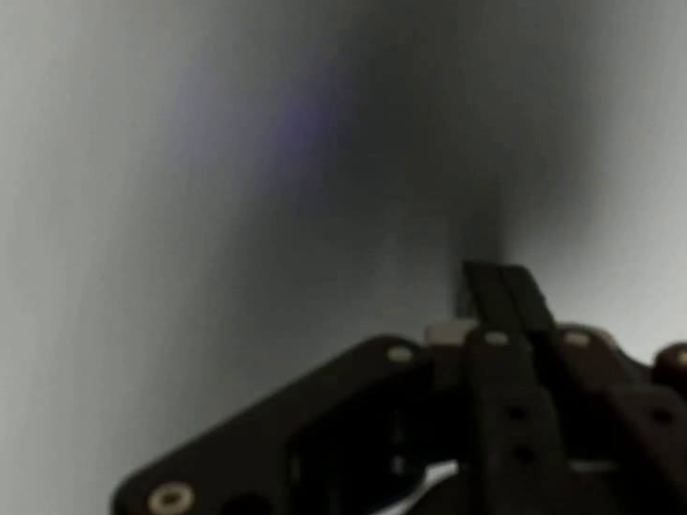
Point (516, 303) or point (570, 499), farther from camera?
point (516, 303)

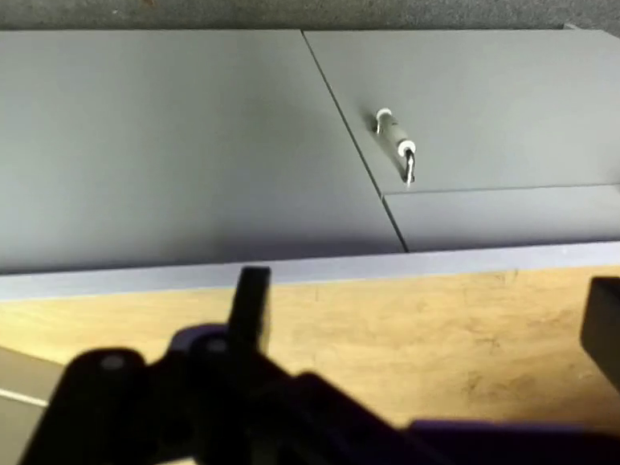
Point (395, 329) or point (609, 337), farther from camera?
point (395, 329)

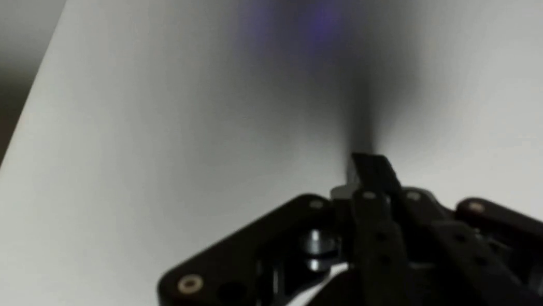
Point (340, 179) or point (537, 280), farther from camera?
point (340, 179)

